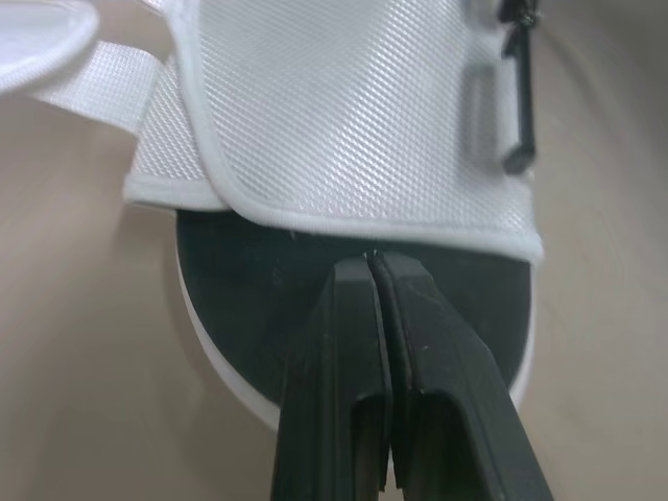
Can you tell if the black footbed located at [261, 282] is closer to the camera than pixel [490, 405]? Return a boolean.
false
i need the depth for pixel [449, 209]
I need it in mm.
About 106 millimeters from the camera.
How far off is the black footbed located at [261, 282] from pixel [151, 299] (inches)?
Somewhere around 1.5 inches.
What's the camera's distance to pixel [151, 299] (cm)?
11.7 centimeters from the camera.
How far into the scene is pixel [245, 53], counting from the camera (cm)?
The depth is 11.0 centimeters.
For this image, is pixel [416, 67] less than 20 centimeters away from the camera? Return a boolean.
true
